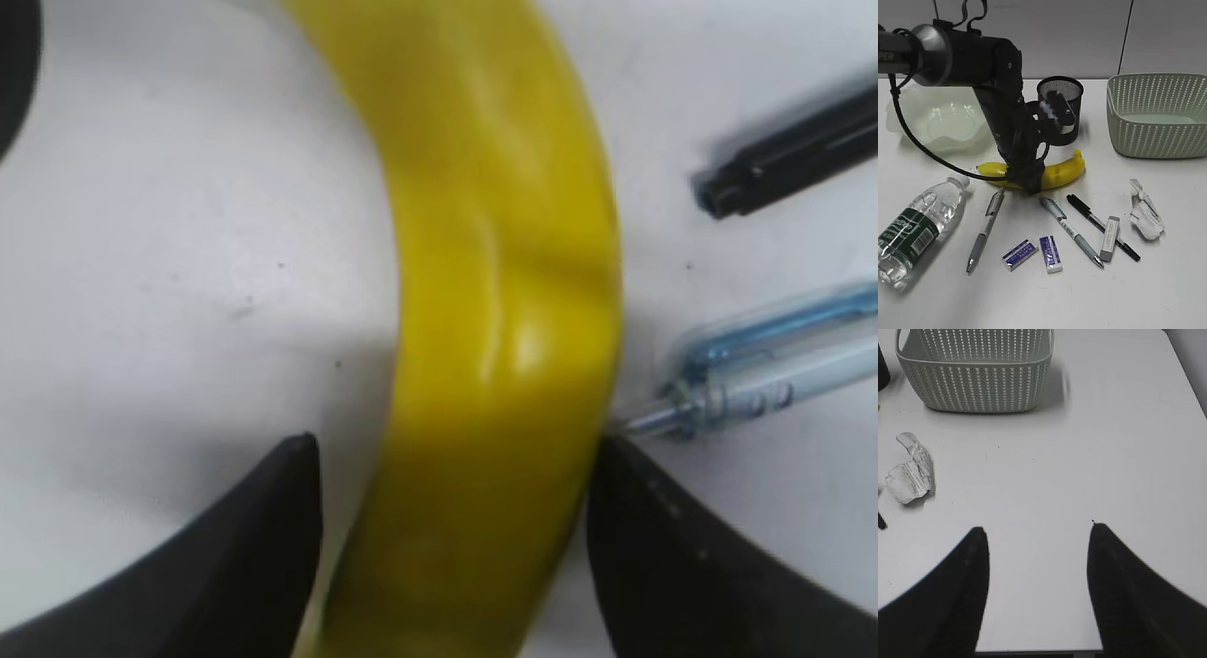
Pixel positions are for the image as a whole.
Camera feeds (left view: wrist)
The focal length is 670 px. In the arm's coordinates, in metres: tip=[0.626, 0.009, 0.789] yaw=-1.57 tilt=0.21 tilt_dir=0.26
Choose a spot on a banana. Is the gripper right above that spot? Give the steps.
Banana: pixel (495, 273)
Going straight down, the gripper lands at: (455, 501)
Gap right in the image: about 0.006 m
Gap up in the image: about 0.043 m
Image right, in the arm's axes = (cos(yaw), sin(yaw)) = (cos(-1.57), sin(-1.57)) = (0.001, -1.000)
Image up, in the arm's axes = (-sin(yaw), cos(yaw)) = (1.000, 0.001)
Move = gap right * image right + gap up * image up = 0.006 * (0.001, -1.000) + 0.043 * (1.000, 0.001) = (0.043, -0.006) m
Target = tip + move = (0.626, 0.009) + (0.043, -0.006) = (0.669, 0.003) m
Length of the move = sqrt(0.043^2 + (-0.006)^2) = 0.043 m
Lined up (within 0.02 m)? 0.043 >= 0.02, so no
